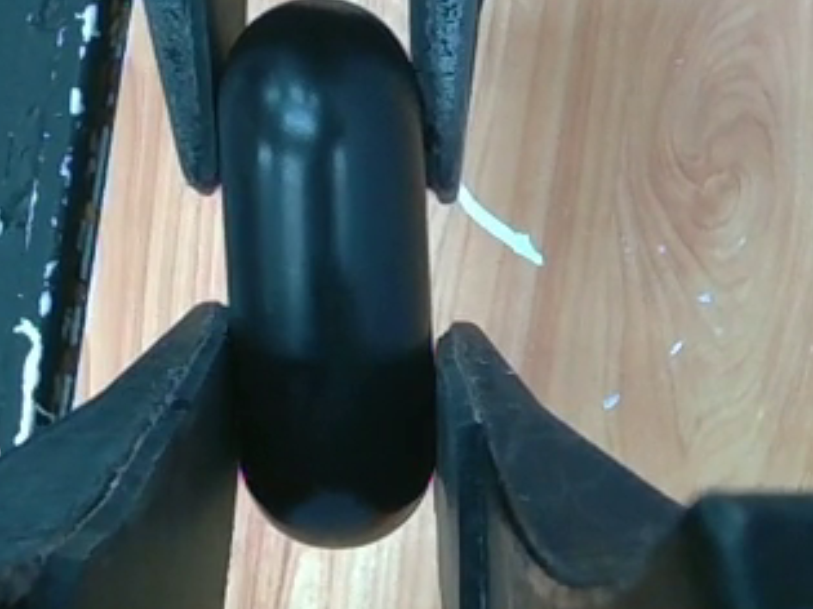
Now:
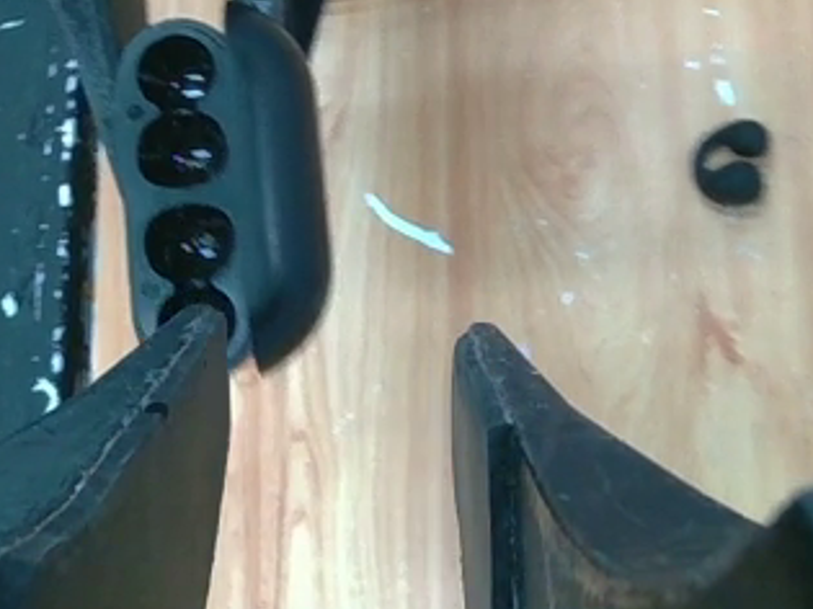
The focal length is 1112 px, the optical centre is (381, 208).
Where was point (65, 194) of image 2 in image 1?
[76, 100]
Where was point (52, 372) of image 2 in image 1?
[38, 314]
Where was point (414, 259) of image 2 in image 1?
[495, 263]
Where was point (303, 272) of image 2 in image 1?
moved
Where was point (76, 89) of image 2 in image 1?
out of view
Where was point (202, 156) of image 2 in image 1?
moved
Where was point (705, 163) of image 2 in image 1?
out of view
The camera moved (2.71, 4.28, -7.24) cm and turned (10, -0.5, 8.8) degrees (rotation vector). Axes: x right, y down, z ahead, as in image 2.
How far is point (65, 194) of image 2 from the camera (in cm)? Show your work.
In image 1: (76, 100)
Lens distortion: small
With the camera's turn undone = (76, 100) rotated by (-10, 0.5, -8.8) degrees = (88, 341)
Shift in y = 341 - 194 = 147 px
Pixels from centre = 341 - 208 = 133 px
Depth = (focal length * move down - pixels from centre * move ahead) / shift = (1112 * 4.28 - 133 * (-7.24)) / 147 = (4759.36 - (-962.92)) / 147 = 5722.28 / 147 = 38.9 cm
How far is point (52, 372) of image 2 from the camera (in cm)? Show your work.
In image 1: (38, 314)
Lens distortion: small
With the camera's turn undone = (38, 314) rotated by (-10, 0.5, -8.8) degrees = (72, 567)
Shift in y = 567 - 372 = 195 px
Pixels from centre = 567 - 208 = 359 px
Depth = (focal length * move down - pixels from centre * move ahead) / shift = (1112 * 4.28 - 359 * (-7.24)) / 195 = (4759.36 - (-2599.16)) / 195 = 7358.52 / 195 = 37.7 cm
